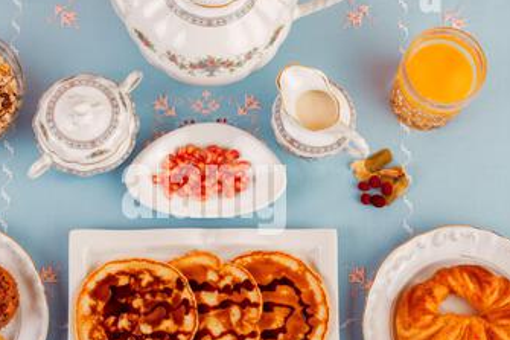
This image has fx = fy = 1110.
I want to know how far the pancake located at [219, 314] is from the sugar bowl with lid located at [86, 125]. 24.0cm
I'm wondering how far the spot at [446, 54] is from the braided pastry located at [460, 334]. 30.0cm
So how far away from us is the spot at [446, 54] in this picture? 119.2cm
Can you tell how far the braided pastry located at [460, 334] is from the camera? 114.9cm
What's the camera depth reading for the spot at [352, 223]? 120.3cm
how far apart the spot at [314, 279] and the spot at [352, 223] 8.2cm
